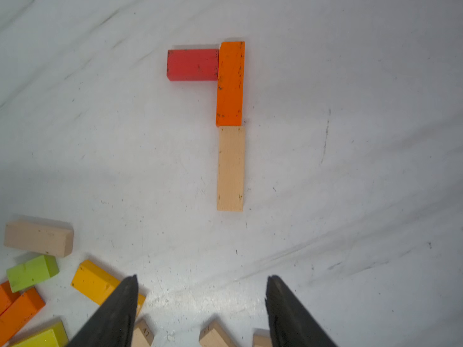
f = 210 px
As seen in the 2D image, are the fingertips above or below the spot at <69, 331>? above
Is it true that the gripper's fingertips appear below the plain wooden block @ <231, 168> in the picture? yes
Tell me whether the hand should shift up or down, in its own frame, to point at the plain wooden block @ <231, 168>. down
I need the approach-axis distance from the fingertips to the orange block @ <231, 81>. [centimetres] about 19.2 cm
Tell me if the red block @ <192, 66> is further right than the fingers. no
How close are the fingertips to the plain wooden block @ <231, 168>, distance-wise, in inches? about 6.0 in
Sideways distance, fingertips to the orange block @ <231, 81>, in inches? 1.2 in right
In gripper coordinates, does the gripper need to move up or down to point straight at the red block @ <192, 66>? up
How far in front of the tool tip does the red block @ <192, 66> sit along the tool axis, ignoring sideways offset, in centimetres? about 20.7 cm
